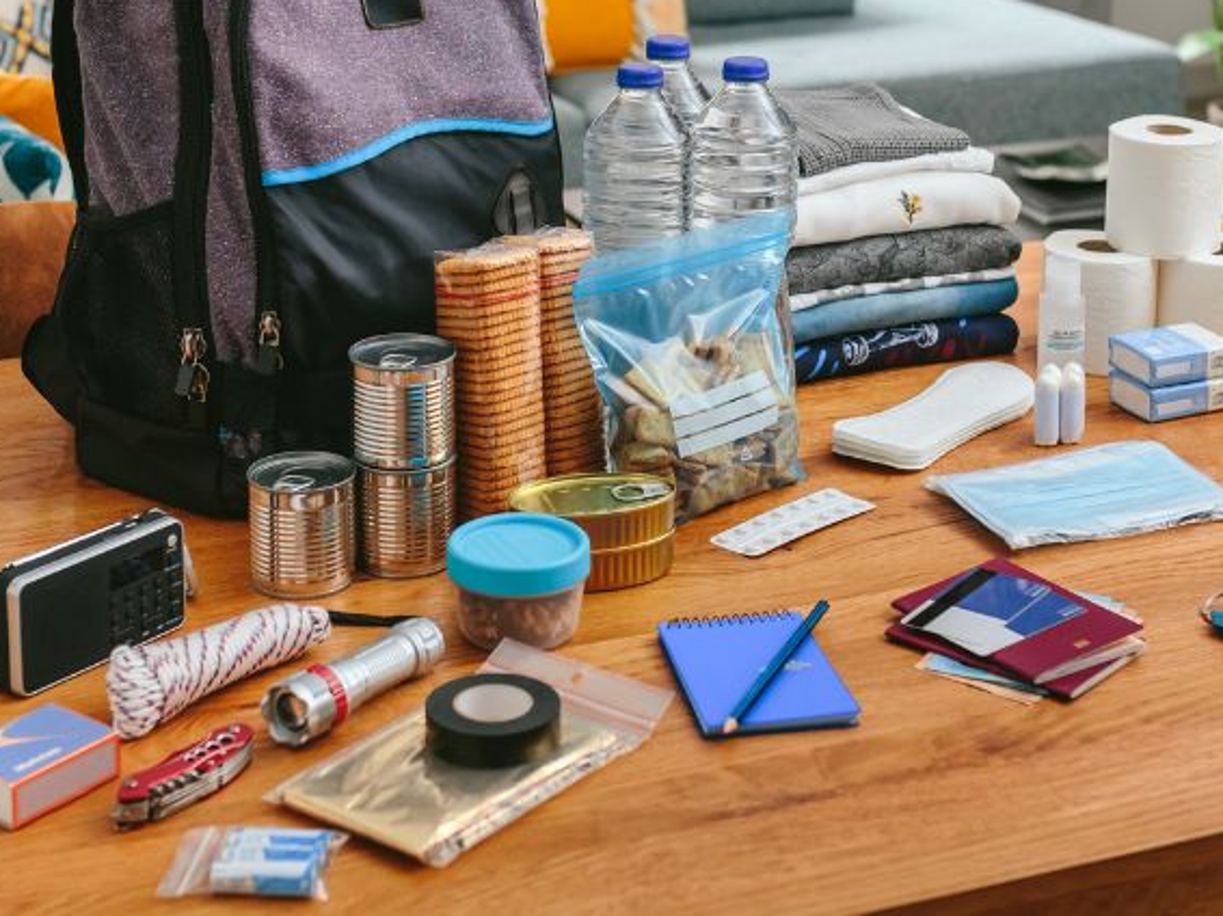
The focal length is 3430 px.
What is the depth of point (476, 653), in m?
1.744
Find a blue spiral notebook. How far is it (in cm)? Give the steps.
Pixel: (742, 662)
Edges: (660, 642), (861, 711)
Span in pixels = sqrt((861 - 660)**2 + (711 - 642)**2) = 213 px
Actual span ~ 10.6 cm
Distance = focal length * actual span / span in pixels = 3430 * 10.6 / 213 = 170.7 cm
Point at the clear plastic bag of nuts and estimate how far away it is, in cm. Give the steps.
Pixel: (696, 361)
Edges: (675, 238), (720, 504)
Span in pixels = sqrt((720 - 675)**2 + (504 - 238)**2) = 270 px
Actual span ~ 14.8 cm
Distance = focal length * actual span / span in pixels = 3430 * 14.8 / 270 = 188.0 cm
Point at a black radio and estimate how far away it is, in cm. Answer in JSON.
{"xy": [85, 601], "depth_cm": 171.7}
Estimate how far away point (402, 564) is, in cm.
181.7
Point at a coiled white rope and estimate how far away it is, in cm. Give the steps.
Pixel: (204, 664)
Edges: (113, 701), (325, 612)
Span in pixels = sqrt((325 - 113)**2 + (701 - 612)**2) = 230 px
Actual span ~ 11.3 cm
Distance = focal length * actual span / span in pixels = 3430 * 11.3 / 230 = 168.5 cm
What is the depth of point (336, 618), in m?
1.767
